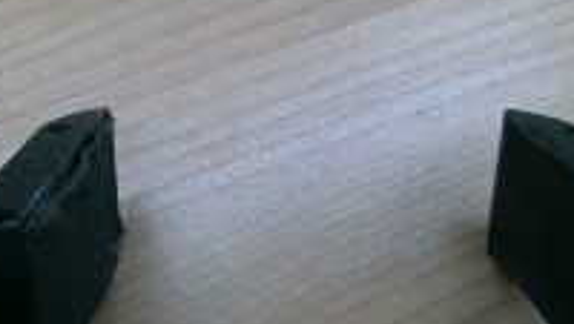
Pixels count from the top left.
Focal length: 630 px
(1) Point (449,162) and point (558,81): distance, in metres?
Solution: approx. 0.030 metres
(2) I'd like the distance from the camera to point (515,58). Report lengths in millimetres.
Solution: approx. 127 millimetres
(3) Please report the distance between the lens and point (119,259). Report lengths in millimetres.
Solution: approx. 104 millimetres
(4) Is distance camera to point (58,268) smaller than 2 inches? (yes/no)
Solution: no
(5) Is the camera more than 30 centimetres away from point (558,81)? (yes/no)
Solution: no
